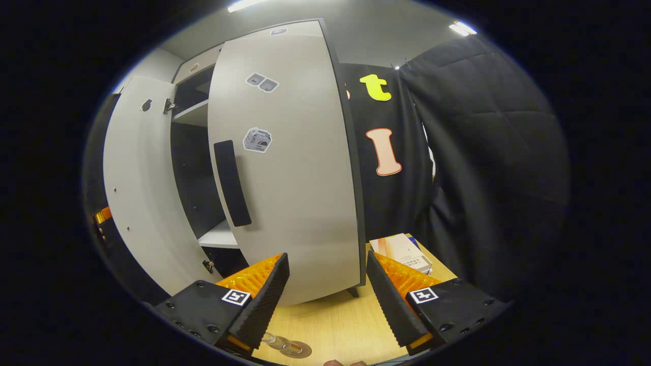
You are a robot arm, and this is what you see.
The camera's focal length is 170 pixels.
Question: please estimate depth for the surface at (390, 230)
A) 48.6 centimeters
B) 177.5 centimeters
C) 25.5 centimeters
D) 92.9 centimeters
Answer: D

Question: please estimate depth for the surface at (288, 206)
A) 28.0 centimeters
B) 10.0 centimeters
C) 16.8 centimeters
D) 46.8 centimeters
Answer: A

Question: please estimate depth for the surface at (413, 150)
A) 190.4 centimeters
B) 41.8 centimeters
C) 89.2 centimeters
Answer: C

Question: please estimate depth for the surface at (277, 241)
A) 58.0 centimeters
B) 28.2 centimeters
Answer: B

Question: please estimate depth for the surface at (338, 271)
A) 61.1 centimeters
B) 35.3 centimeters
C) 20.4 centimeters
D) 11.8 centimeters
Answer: B

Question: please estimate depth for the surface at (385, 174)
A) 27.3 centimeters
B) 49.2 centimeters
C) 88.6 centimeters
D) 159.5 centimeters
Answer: C

